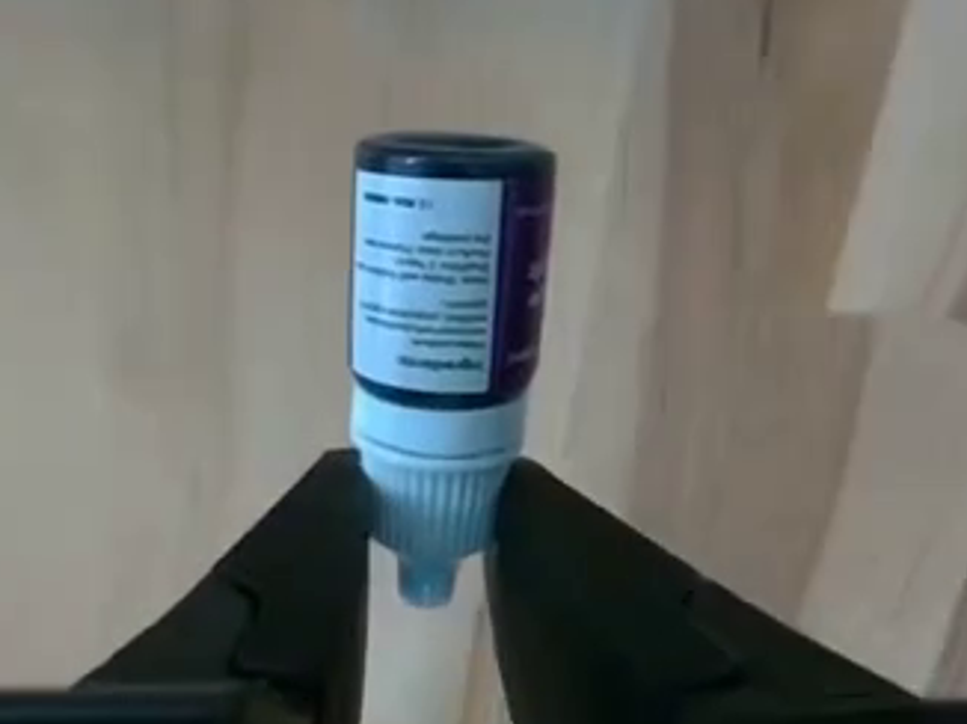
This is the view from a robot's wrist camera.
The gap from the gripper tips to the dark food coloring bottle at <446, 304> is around 0.035 metres.
